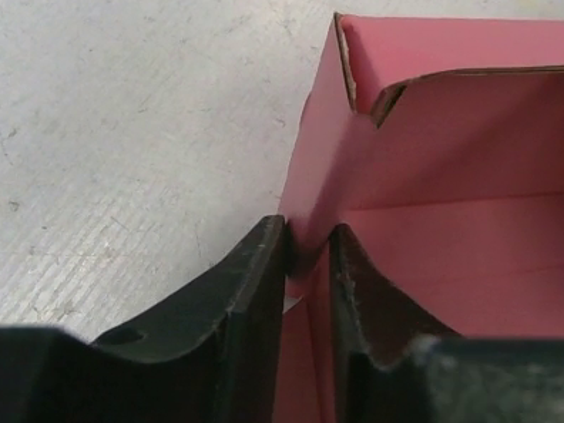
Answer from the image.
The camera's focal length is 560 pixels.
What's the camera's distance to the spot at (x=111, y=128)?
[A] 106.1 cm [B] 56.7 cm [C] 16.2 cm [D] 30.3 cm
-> [C] 16.2 cm
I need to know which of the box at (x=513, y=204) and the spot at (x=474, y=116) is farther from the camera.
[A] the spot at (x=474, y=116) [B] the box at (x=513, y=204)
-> [B] the box at (x=513, y=204)
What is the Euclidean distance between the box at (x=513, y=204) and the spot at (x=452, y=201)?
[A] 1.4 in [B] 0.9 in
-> [B] 0.9 in
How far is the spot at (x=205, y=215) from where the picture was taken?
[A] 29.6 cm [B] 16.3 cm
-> [B] 16.3 cm
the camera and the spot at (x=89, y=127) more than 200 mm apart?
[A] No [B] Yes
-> [A] No
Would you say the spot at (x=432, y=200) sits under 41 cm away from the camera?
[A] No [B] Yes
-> [B] Yes
